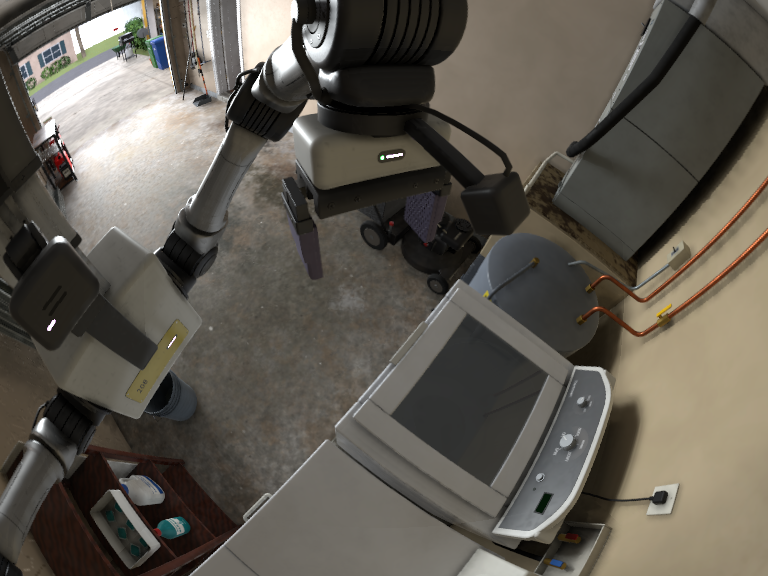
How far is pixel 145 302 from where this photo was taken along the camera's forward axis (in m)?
0.44

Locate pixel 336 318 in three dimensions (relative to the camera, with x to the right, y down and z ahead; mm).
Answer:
(-325, 209, 2067)

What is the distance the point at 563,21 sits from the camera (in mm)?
1051

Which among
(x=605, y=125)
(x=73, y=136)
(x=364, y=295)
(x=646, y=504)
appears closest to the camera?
(x=646, y=504)

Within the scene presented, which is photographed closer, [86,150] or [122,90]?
[86,150]

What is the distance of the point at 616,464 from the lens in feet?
2.20

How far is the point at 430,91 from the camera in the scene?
0.15 meters

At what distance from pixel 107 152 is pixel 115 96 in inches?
131.33

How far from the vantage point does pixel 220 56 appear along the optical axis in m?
3.14

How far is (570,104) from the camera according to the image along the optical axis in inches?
55.00

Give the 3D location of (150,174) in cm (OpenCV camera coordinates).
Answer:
(-270.2, -131.3, 264.1)

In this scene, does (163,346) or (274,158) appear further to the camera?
(274,158)

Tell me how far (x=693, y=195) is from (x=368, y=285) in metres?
2.22

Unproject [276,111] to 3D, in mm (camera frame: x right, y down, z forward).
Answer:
(-145, -238, 346)

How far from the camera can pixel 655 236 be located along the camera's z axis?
1279mm

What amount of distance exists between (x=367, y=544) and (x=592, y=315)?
1.29 m

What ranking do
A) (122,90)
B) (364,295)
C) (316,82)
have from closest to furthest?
(316,82), (364,295), (122,90)

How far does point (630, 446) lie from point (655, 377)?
0.895 ft

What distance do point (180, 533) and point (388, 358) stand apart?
1.59 m

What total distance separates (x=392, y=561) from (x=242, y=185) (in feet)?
10.01

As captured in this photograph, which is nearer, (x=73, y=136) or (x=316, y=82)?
(x=316, y=82)

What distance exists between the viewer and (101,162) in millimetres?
2717

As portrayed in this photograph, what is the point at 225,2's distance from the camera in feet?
8.14
